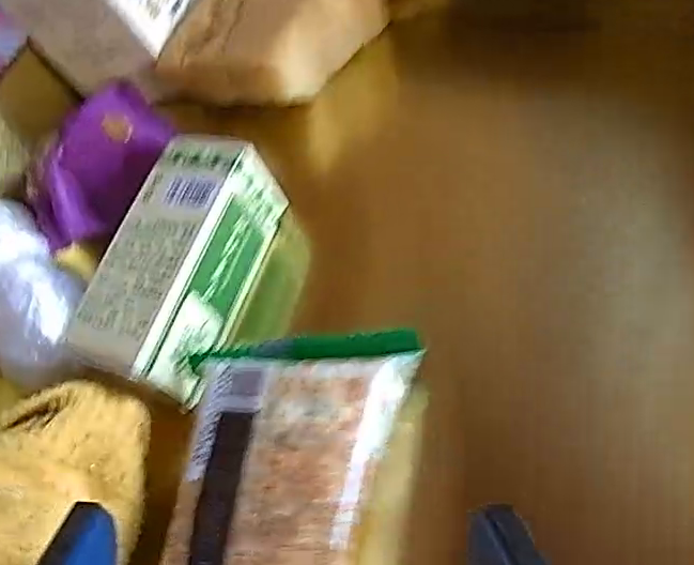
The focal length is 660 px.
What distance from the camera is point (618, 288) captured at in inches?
6.86

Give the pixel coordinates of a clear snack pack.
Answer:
(286, 555)

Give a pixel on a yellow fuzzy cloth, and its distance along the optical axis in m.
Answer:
[40,480], 0.125 m

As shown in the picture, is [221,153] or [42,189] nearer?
[221,153]

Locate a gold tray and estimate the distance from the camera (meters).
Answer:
(617, 127), 0.204 meters

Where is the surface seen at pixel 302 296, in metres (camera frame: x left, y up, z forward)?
(0.013, -0.004, 0.193)

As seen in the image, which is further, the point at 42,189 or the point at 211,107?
the point at 211,107

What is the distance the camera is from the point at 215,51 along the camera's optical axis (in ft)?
0.69

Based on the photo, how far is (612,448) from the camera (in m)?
0.15

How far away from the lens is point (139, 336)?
157 mm

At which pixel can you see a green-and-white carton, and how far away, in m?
(189, 266), 0.165 m

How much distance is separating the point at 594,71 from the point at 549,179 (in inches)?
2.21

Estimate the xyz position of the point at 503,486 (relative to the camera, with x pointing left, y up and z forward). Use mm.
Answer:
(-39, -49, 153)

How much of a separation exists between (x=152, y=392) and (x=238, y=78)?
0.11 m

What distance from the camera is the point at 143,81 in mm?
237

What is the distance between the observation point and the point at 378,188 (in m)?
0.21

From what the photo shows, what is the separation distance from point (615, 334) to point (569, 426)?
0.096 ft

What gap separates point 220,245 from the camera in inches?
6.86

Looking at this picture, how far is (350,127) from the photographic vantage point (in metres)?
0.23

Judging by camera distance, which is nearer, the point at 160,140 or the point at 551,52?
the point at 160,140

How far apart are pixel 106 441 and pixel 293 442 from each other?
0.142ft
